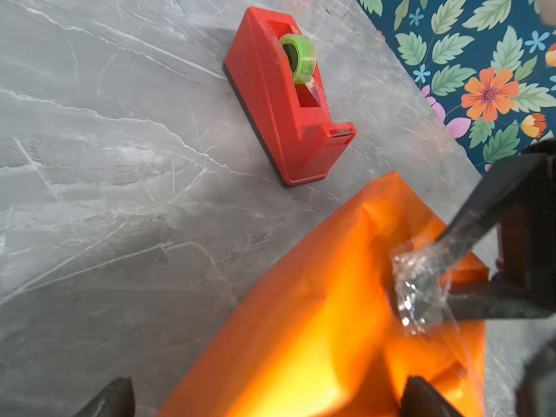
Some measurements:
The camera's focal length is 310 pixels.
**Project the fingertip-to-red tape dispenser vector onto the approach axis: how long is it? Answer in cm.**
22.8

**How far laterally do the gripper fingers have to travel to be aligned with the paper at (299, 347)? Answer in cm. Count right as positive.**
+0.7

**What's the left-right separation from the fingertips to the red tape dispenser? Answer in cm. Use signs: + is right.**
+1.5

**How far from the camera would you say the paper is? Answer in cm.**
8.7

